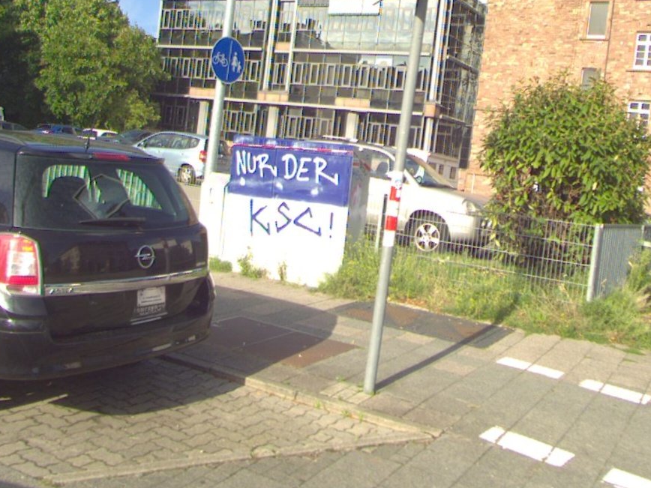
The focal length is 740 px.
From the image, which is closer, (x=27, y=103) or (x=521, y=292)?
(x=521, y=292)

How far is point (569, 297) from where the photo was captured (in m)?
7.97

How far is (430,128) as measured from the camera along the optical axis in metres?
48.0

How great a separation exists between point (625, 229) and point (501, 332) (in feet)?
8.57

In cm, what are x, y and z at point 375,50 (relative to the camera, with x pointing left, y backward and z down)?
(-343, -4962, -1270)

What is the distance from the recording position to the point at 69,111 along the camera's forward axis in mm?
51494

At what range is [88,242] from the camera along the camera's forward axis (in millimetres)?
3815

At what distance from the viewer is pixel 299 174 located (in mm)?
8689

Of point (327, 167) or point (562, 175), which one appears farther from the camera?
point (562, 175)

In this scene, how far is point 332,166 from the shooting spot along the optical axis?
8442 millimetres

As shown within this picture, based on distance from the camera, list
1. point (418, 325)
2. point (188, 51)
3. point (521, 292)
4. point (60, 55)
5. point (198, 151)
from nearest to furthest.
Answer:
point (418, 325) → point (521, 292) → point (198, 151) → point (60, 55) → point (188, 51)

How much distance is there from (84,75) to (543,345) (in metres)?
49.6

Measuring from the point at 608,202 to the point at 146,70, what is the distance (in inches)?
1974

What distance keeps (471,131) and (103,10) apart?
1133 inches

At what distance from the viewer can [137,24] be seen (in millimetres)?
55292

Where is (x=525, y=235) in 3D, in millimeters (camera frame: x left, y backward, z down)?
(-2851, -10441, -118)

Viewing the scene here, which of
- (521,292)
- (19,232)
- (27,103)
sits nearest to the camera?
(19,232)

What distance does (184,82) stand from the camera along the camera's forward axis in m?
62.3

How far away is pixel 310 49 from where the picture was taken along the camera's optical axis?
5301 centimetres

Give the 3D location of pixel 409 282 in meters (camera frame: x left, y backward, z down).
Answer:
(-0.96, -8.39, 0.41)

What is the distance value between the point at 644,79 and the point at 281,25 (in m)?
27.0

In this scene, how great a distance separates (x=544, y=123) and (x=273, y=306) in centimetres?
452

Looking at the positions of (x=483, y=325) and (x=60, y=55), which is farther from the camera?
(x=60, y=55)
